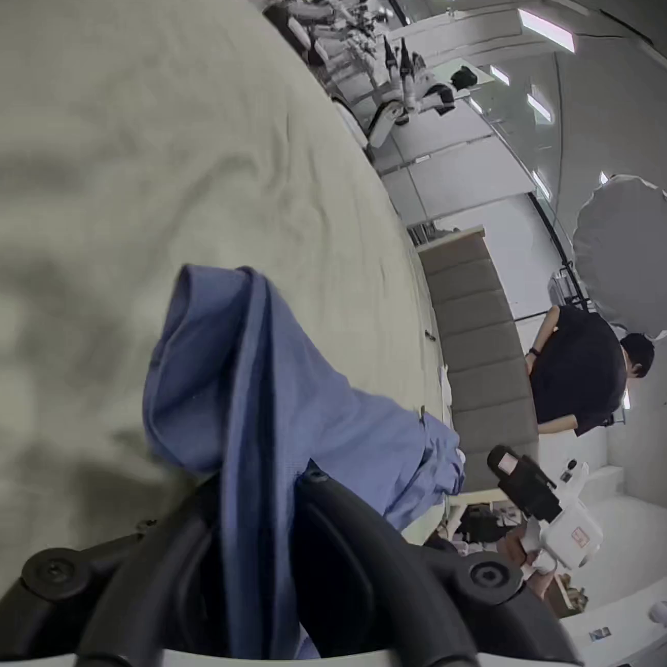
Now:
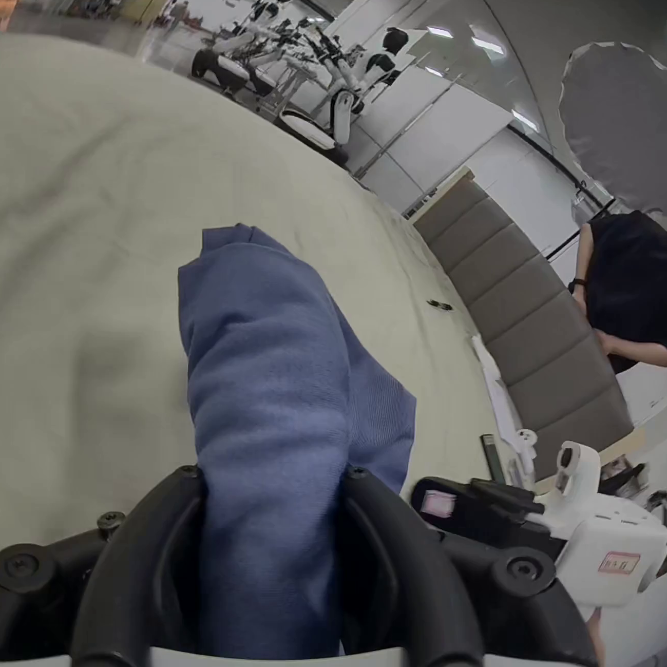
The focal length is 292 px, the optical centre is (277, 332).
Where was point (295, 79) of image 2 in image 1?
[351, 66]
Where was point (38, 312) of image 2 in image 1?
[312, 314]
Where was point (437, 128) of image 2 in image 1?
[463, 166]
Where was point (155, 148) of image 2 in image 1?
[317, 158]
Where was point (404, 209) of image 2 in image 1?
[407, 229]
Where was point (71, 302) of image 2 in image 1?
[323, 309]
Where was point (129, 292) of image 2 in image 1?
[339, 306]
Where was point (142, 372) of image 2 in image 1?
[350, 366]
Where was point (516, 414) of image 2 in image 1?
[454, 436]
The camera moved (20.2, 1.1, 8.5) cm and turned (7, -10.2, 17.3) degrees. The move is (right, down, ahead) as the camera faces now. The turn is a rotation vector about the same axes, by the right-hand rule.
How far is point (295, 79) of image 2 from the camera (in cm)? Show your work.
Match in image 1: (351, 66)
Lens distortion: too large to triangulate
Estimated depth ≈ 291.7 cm
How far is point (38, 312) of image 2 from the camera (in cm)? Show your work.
Match in image 1: (312, 314)
Lens distortion: too large to triangulate
Estimated depth ≈ 13.1 cm
